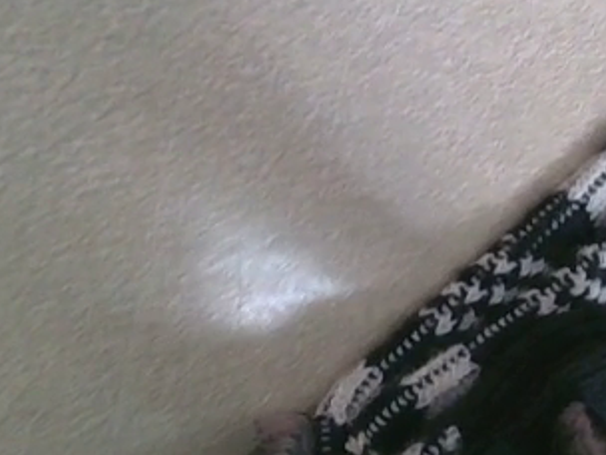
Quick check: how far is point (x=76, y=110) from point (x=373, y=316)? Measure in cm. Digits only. 4.3
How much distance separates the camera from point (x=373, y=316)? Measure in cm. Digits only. 9.8
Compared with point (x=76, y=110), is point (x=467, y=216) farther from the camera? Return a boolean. true
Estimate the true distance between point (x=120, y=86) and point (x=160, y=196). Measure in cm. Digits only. 1.2
